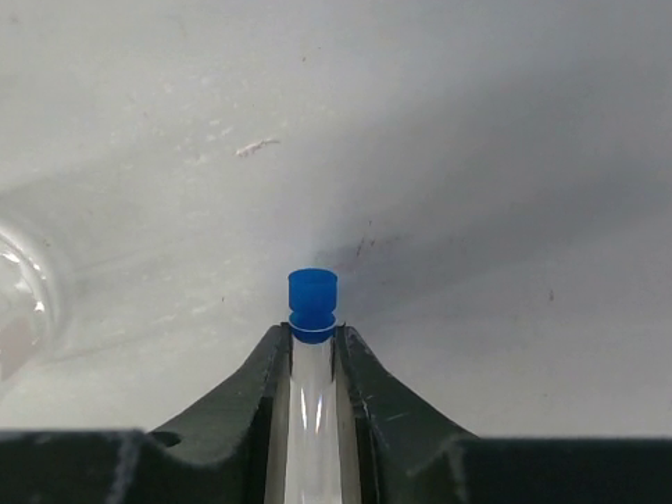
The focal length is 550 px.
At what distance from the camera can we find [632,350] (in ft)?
0.51

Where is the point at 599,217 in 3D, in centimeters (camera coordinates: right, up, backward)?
(6.9, 0.9, -14.5)

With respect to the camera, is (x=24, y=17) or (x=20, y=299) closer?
(x=24, y=17)

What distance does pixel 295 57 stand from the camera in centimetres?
13.7

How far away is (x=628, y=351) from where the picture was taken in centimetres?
15.7

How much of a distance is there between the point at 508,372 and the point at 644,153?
0.07 metres

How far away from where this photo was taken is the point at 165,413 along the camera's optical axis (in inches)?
6.83

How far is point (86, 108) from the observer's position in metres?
0.14

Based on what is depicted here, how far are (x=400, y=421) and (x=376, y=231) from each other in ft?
0.25

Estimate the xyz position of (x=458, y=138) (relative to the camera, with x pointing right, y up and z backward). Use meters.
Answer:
(0.031, 0.029, -0.141)

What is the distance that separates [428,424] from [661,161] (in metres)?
0.10

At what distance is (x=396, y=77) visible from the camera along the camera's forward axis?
0.449ft

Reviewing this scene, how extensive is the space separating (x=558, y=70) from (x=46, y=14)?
12.8 centimetres

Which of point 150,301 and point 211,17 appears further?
point 150,301

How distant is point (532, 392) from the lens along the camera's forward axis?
0.16 meters

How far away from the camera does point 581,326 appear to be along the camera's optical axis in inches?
6.10

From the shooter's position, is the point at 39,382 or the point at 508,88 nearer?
the point at 508,88

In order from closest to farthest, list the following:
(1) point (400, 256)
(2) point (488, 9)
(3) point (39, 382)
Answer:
(2) point (488, 9)
(1) point (400, 256)
(3) point (39, 382)

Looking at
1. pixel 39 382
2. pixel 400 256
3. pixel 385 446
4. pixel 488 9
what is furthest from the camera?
pixel 39 382

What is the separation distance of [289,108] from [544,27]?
0.06 meters

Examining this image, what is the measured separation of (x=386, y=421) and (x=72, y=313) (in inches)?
4.80

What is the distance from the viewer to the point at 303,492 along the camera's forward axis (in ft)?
0.59

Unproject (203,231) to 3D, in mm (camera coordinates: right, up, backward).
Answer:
(-38, 6, -153)
